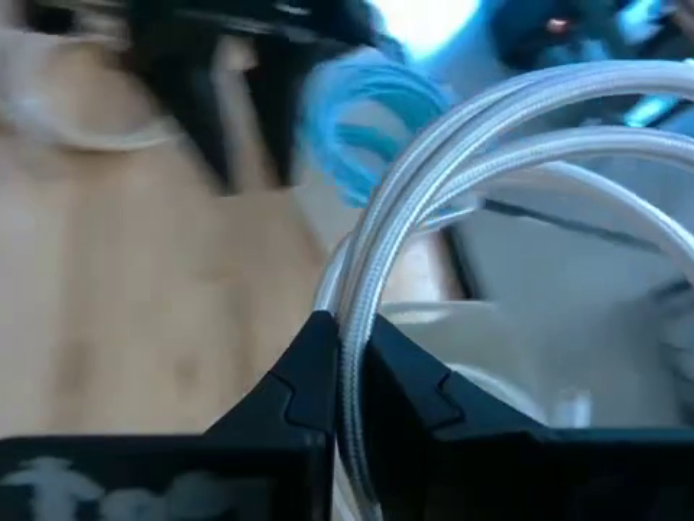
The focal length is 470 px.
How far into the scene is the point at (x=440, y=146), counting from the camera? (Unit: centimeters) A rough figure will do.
around 10 cm

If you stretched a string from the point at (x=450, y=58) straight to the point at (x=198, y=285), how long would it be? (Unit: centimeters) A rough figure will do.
around 286 cm

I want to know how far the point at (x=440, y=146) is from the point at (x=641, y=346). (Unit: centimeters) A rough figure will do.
around 270 cm

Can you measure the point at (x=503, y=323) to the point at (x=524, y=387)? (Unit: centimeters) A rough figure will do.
around 5 cm

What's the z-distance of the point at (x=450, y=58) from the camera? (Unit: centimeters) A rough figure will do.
around 282 cm

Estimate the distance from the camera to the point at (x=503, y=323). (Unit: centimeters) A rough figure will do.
around 36 cm

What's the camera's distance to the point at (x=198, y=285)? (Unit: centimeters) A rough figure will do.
around 33 cm

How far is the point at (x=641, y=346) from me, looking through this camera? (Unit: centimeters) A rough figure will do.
around 237 cm

